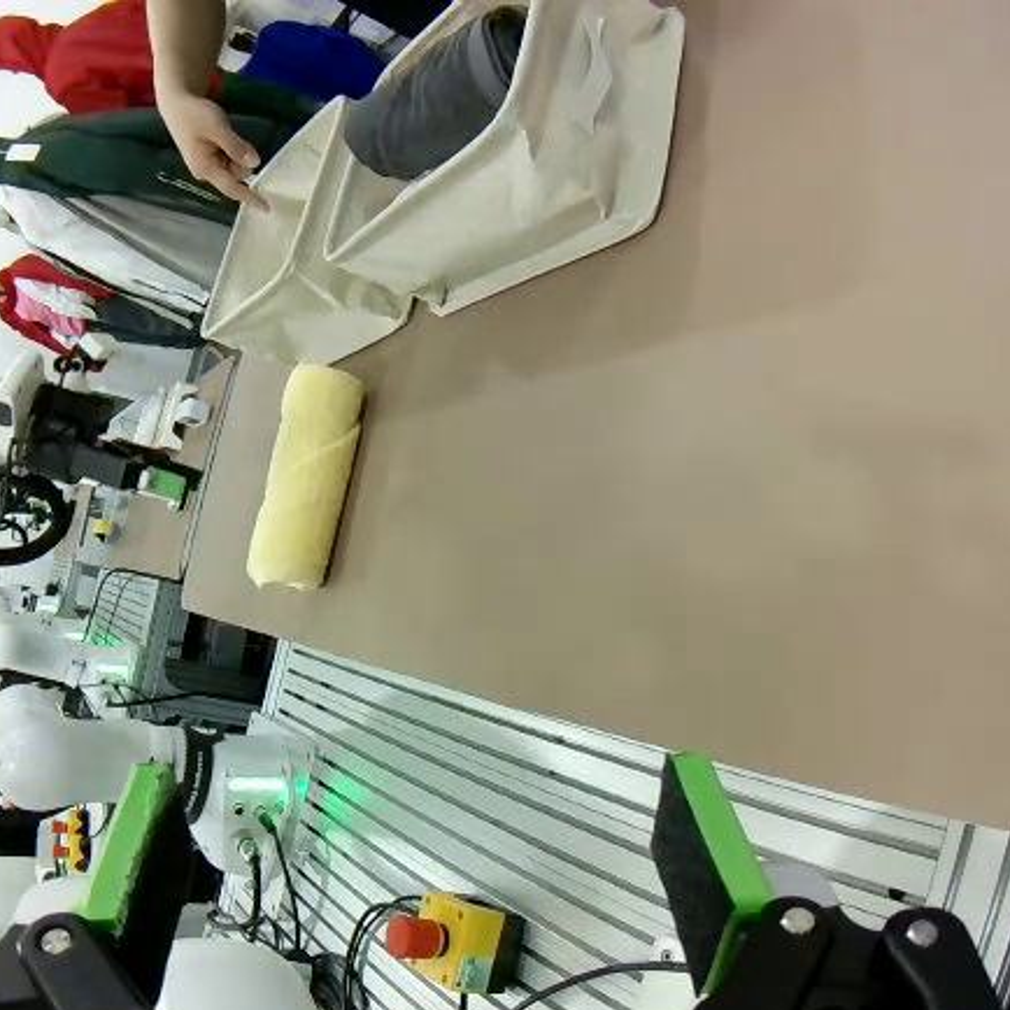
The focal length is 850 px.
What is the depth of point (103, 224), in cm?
182.4
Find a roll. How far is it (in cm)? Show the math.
Location: (310, 475)
Endpoints: (283, 586), (332, 368)
Span in pixels = sqrt((332 - 283)**2 + (586 - 368)**2) = 223 px
Physical span ~ 21.4 cm
Distance = focal length * physical span / span in pixels = 850 * 21.4 / 223 = 81.6 cm
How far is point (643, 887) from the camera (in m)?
0.57
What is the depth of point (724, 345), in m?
0.44
